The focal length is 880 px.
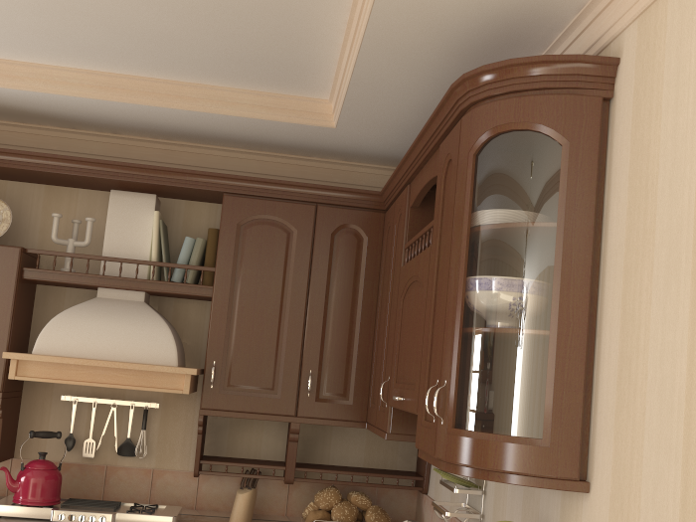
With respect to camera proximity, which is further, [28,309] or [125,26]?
[28,309]

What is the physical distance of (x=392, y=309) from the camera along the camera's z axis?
11.0 ft

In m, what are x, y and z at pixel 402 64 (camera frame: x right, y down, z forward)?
(0.17, -0.62, 2.81)

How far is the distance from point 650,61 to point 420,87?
3.91 feet

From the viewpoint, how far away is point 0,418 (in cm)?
365

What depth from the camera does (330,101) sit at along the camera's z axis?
3560 mm

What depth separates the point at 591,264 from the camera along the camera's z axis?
205cm

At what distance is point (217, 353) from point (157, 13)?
57.6 inches

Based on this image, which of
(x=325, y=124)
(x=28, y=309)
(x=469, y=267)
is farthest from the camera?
(x=28, y=309)

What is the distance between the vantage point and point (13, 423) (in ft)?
12.5

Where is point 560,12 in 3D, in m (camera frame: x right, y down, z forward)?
(0.56, -0.65, 2.31)

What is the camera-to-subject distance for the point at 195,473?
3728mm

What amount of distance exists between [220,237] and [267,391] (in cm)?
69

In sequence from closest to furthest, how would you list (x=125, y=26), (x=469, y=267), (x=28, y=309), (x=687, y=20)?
(x=687, y=20) < (x=469, y=267) < (x=125, y=26) < (x=28, y=309)

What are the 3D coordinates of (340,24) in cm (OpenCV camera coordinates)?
(-2, -75, 280)

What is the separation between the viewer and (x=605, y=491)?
6.23 ft

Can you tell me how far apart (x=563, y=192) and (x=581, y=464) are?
64 cm

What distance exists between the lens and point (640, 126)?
1.92 meters

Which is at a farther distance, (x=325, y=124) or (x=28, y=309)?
(x=28, y=309)

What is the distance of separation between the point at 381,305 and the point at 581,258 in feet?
5.70

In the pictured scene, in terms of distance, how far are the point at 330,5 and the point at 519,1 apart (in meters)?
0.64

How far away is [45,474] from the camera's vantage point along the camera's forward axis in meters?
3.50

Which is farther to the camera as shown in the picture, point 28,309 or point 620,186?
point 28,309
